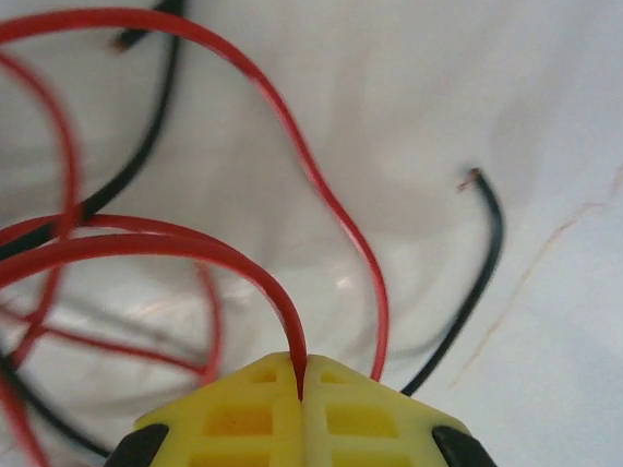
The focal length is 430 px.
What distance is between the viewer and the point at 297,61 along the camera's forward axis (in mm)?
94

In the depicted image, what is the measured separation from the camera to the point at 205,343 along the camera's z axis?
4.60 inches

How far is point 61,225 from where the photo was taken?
9.0 centimetres

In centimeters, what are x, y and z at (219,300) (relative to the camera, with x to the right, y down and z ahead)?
(-2.4, 1.8, 11.3)

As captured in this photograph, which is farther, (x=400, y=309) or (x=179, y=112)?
(x=400, y=309)

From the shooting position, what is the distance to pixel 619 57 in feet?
0.376

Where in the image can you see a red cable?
(210, 249)

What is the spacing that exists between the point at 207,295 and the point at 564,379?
0.448ft

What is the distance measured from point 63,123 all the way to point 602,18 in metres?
0.131

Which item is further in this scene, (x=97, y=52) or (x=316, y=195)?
(x=316, y=195)

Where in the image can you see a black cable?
(492, 251)

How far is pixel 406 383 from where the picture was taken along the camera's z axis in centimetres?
14.2

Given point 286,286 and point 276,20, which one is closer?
point 276,20

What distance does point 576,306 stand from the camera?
14.8cm

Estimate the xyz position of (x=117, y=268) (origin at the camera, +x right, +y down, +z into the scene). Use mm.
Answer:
(-47, 9, 102)

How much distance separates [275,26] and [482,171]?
67mm

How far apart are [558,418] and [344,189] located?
0.136 m

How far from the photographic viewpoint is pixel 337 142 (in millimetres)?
104

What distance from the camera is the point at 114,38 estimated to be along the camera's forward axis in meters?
0.083
